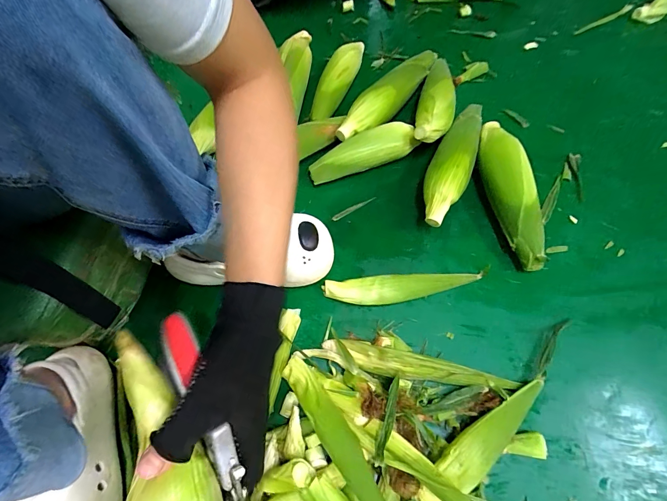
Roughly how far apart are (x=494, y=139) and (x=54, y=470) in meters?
0.694

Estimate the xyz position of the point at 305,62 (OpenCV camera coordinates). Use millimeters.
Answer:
(-56, -380, 679)

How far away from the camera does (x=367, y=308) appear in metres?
0.509

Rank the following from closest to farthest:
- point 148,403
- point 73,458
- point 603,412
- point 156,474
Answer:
1. point 156,474
2. point 148,403
3. point 73,458
4. point 603,412

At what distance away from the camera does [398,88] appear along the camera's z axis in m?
0.613

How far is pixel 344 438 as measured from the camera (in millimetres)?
385

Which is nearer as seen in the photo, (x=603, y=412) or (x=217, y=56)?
(x=217, y=56)

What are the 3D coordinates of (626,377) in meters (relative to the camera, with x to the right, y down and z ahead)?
(0.394, 0.172, 0.461)

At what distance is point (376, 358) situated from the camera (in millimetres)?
448

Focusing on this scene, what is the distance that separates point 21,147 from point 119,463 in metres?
0.404

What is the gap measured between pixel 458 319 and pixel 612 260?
0.273 m

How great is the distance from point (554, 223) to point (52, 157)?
657mm

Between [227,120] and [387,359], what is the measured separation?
0.342 meters

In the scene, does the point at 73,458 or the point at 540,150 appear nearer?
the point at 73,458

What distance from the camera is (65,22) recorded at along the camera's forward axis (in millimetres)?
151

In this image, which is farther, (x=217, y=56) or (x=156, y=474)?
(x=217, y=56)

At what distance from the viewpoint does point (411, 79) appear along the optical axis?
635mm

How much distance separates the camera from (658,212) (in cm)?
59.1

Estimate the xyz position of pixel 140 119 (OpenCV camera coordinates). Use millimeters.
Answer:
(-125, -85, 213)

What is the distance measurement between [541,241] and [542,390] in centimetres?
20.5

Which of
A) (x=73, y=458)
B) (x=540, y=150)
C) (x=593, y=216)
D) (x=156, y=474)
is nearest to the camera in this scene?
(x=156, y=474)

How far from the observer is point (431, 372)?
44.0 centimetres

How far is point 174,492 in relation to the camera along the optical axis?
0.685 feet
